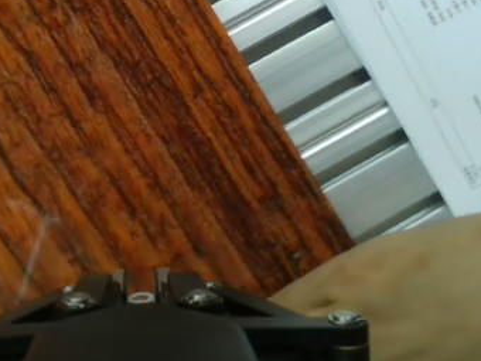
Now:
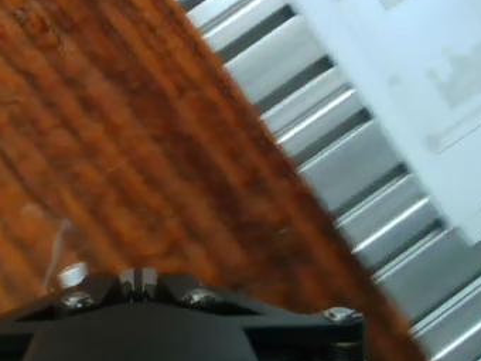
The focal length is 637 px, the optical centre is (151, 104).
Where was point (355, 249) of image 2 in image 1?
hidden
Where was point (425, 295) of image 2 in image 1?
out of view
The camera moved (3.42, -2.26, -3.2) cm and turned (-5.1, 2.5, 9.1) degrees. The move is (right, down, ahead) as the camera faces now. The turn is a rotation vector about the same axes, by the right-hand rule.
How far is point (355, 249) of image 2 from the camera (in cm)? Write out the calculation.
Match in image 1: hidden, so can't triangulate
Estimated depth: about 39.3 cm
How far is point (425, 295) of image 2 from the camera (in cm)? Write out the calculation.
Match in image 1: out of view, so can't triangulate
Estimated depth: about 39.8 cm
